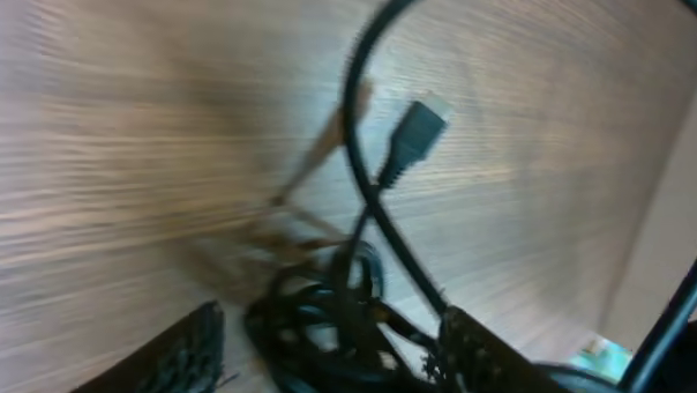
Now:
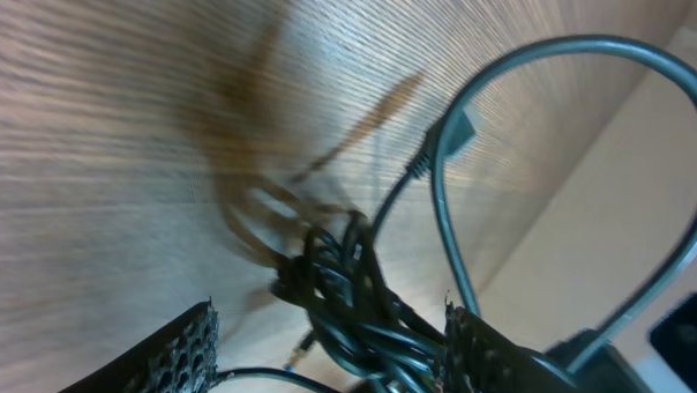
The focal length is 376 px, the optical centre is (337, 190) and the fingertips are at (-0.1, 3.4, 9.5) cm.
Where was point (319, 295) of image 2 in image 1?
[288, 337]
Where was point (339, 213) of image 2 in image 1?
[329, 245]
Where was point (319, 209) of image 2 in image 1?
[301, 246]
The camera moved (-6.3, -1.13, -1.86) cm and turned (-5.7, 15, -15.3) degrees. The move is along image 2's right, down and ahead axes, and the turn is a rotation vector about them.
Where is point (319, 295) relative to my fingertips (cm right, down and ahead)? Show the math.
In image 1: (288, 337)
Lens distortion: small
Without the rotation = (288, 337) rotated by (5.7, -15, 15.3) degrees = (151, 274)
Parallax in x = 151 − 319 = -168 px
Pixels from centre = 151 − 337 = -186 px
Depth = (focal length × move right − pixels from centre × move ahead) ÷ parallax = (376 × (-6.3) − (-186) × (-1.86)) ÷ (-168) = (-2368.8 − 345.96) ÷ (-168) = -2714.76 ÷ (-168) = 16.2 cm
Right of the camera = (x − centre x) × depth ÷ focal length = (319 − 337) × 16.2 ÷ 376 = -0.8 cm
Down from the camera = (y − centre y) × depth ÷ focal length = (295 − 190) × 16.2 ÷ 376 = 4.5 cm
Offset = (right, down, depth) − fingertips = (-0.8, 4.5, 16.2) − (-0.1, 3.4, 9.5) = (-0.7, 1.1, 6.7) cm
Between the fingers? no
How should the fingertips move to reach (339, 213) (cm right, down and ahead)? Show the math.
In image 1: (329, 245)
Lens distortion: small
Without the rotation = (329, 245) rotated by (5.7, -15, 15.3) degrees = (219, 191)
Parallax in x = 219 − 339 = -120 px
Pixels from centre = 219 − 337 = -118 px
Depth = (focal length × move right − pixels from centre × move ahead) ÷ parallax = (376 × (-6.3) − (-118) × (-1.86)) ÷ (-120) = (-2368.8 − 219.48) ÷ (-120) = -2588.28 ÷ (-120) = 21.6 cm
Right of the camera = (x − centre x) × depth ÷ focal length = (339 − 337) × 21.6 ÷ 376 = 0.1 cm
Down from the camera = (y − centre y) × depth ÷ focal length = (213 − 190) × 21.6 ÷ 376 = 1.3 cm
Offset = (right, down, depth) − fingertips = (0.1, 1.3, 21.6) − (-0.1, 3.4, 9.5) = (0.2, -2.1, 12.1) cm
Between the fingers? no
